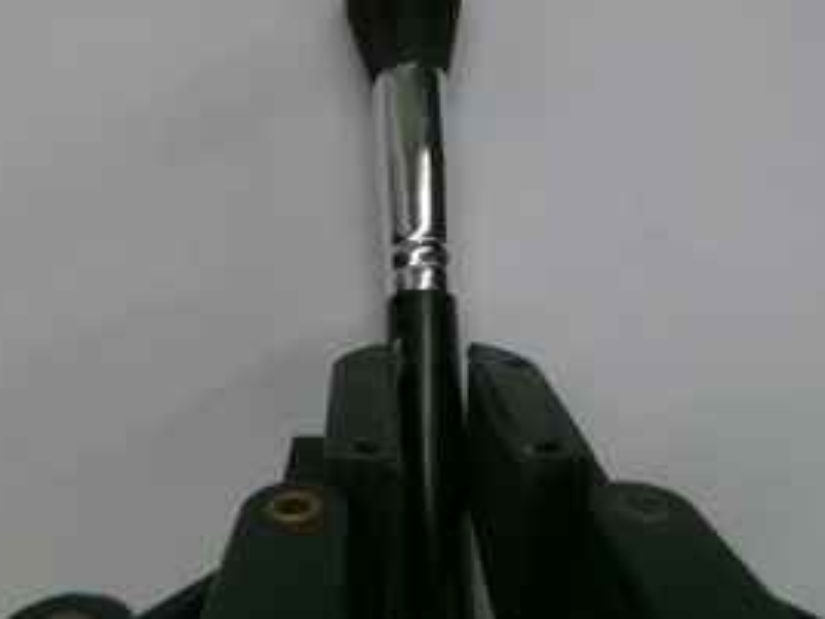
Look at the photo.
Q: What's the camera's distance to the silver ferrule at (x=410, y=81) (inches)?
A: 4.3 inches
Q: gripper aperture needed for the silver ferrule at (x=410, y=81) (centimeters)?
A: 1.0 centimeters
